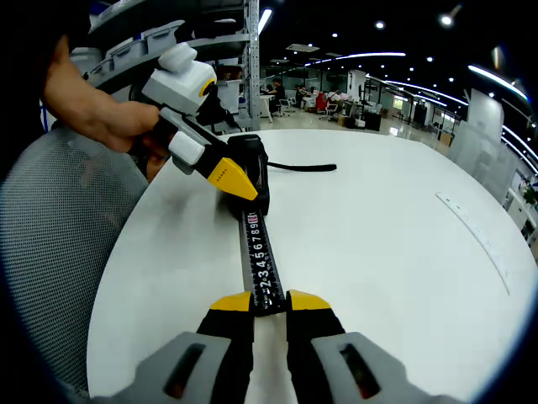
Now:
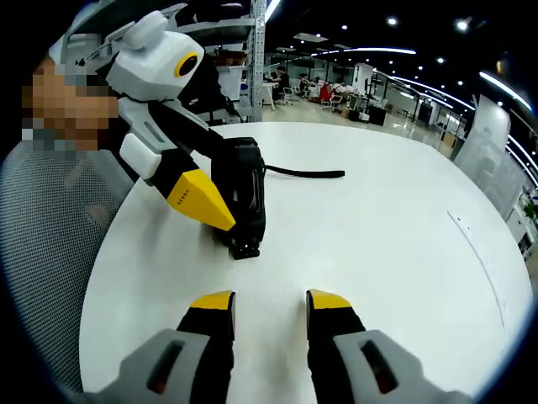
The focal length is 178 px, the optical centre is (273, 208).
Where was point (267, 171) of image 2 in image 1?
[269, 168]
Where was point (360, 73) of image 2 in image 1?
[353, 80]
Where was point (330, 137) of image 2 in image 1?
[324, 140]
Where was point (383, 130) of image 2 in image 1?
[379, 133]
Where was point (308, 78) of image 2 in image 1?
[304, 89]
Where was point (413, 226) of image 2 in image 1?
[401, 205]
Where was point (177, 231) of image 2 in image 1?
[195, 215]
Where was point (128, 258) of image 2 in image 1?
[148, 239]
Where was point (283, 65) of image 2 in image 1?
[278, 77]
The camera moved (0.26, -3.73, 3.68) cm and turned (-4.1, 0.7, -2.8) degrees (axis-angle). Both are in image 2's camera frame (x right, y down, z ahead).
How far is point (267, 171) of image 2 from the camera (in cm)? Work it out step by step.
Same point in image 1: (269, 168)
Lens distortion: small
Corrected for the turn = (269, 168) rotated by (4.1, -0.7, 2.8) degrees = (269, 154)
Shift in y = 154 - 171 = -17 px
Pixels from centre = 154 - 208 = -54 px
Depth = (focal length · move down - pixels from centre · move ahead) / shift = (178 · (-3.73) - (-54) · 3.68) / (-17) = (-663.94 - (-198.72)) / (-17) = -465.22 / (-17) = 27.4 cm
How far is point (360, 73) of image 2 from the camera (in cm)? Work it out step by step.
Same point in image 1: (353, 80)
Lens distortion: too large to triangulate
Depth ≈ 402.0 cm
